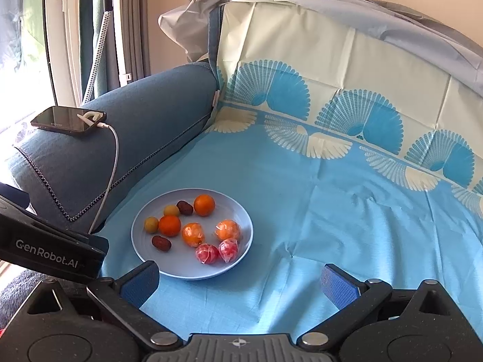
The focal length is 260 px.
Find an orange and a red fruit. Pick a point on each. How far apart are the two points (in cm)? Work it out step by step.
Orange: pixel (169, 224), depth ≈ 41.0 cm
Red fruit: pixel (207, 253), depth ≈ 37.4 cm
Offset in the image plane ≈ 7.9 cm
Depth offset = 41.0 - 37.4 = 3.6 cm
Total distance = sqrt(offset in the image plane^2 + depth offset^2) = sqrt(7.9^2 + 3.6^2) = 8.7 cm
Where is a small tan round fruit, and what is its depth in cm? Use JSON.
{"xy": [152, 223], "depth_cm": 41.2}
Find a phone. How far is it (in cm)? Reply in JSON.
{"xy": [61, 120], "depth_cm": 37.5}
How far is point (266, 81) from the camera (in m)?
0.706
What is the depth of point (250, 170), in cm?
58.8
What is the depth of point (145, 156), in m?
0.520
